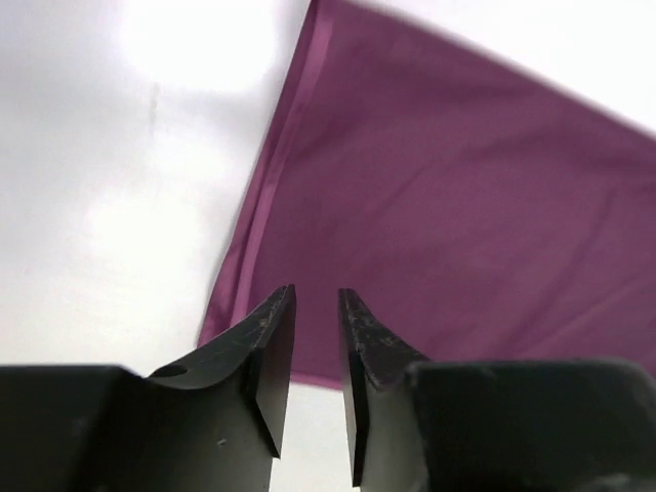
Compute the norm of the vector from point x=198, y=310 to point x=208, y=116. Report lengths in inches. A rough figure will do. About 5 inches.
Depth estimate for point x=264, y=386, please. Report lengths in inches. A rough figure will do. About 3 inches.
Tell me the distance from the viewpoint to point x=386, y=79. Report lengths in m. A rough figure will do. About 0.23 metres.
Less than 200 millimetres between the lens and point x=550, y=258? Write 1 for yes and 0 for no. 0
